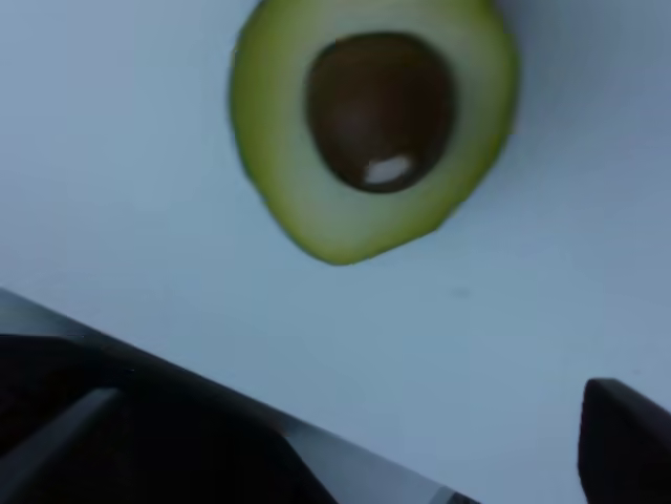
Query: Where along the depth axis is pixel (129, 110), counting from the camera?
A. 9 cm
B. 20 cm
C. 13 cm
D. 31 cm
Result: B.
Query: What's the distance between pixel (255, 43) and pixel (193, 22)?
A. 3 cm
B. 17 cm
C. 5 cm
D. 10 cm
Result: C.
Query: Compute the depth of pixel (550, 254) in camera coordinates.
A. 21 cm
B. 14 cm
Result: A.
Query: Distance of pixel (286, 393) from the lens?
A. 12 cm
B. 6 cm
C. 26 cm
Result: C.
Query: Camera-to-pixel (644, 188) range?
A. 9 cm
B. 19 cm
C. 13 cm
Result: B.
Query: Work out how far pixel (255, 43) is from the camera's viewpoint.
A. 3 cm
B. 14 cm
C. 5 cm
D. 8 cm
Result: B.
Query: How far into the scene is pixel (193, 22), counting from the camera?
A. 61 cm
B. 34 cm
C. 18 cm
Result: C.
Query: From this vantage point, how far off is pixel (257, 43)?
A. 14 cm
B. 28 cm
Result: A.
